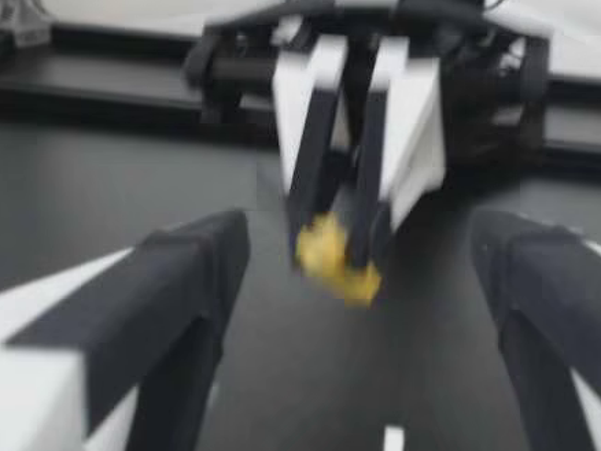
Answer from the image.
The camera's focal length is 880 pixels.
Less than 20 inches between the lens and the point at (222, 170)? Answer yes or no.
no
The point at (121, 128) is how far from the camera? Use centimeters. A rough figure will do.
74 centimeters
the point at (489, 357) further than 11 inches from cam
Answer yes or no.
yes
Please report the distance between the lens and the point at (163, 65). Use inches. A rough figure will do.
34 inches
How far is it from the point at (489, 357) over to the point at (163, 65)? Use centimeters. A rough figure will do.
50 centimeters
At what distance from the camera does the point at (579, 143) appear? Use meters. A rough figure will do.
0.72 meters
